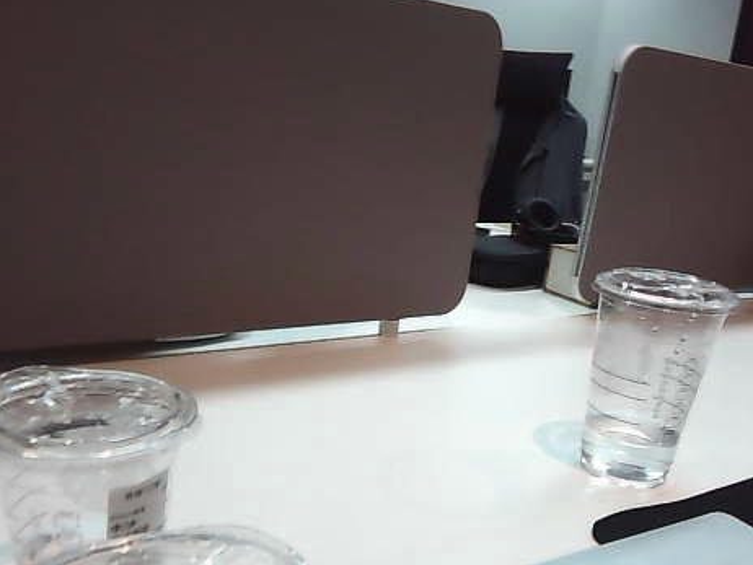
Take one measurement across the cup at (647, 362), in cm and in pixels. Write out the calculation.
Physical size ≈ 15.8 cm
Edges: (618, 479), (670, 272)
Apparent size = √((670 - 618)² + (479 - 272)²) = 213 px
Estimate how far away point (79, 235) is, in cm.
62.2
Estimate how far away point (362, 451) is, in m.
0.574
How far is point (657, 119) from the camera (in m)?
0.955
